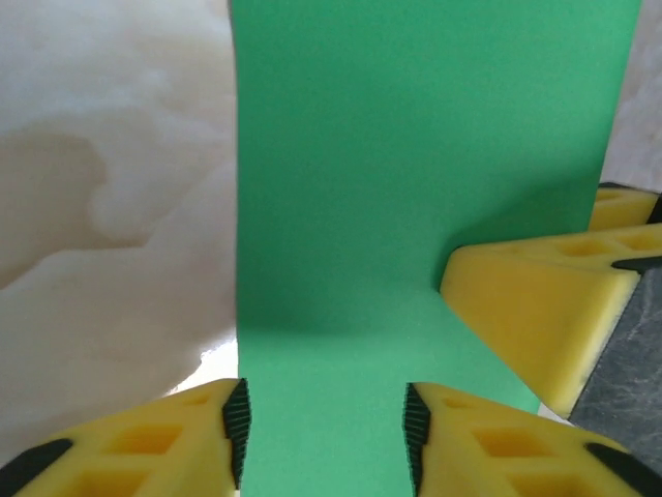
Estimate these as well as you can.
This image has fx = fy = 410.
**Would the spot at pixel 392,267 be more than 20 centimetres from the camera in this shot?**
No

